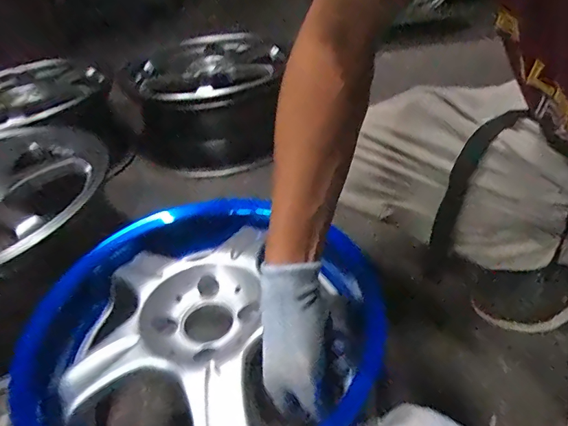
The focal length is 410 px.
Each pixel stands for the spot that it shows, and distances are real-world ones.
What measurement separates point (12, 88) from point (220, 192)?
560 mm

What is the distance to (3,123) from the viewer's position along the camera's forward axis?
2.665 feet

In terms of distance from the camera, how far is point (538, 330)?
58.6 cm

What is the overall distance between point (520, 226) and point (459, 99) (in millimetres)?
172

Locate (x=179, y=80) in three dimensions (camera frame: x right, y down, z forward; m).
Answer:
(-0.261, -0.333, 1.029)

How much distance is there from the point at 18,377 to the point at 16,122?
1.880 ft

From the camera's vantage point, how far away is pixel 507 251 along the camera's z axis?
557mm

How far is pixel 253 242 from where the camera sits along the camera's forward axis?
1.773ft

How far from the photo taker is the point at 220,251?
1.803 ft

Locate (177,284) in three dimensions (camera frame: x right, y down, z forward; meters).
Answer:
(-0.134, 0.090, 0.516)

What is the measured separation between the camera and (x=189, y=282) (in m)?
0.522

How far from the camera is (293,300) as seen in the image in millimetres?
373

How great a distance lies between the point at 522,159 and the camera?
0.429 m

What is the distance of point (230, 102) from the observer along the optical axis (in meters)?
0.896

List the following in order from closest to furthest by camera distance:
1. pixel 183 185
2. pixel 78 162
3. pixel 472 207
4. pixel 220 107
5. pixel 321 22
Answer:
pixel 321 22 → pixel 472 207 → pixel 78 162 → pixel 220 107 → pixel 183 185

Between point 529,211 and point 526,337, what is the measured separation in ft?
0.751

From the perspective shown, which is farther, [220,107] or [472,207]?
[220,107]

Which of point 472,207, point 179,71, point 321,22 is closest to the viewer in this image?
point 321,22

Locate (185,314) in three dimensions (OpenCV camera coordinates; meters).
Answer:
(-0.120, 0.123, 0.500)

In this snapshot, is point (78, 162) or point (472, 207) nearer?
point (472, 207)

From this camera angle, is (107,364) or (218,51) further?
(218,51)

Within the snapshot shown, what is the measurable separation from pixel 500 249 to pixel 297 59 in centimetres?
38.7

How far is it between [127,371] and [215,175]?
0.595 m
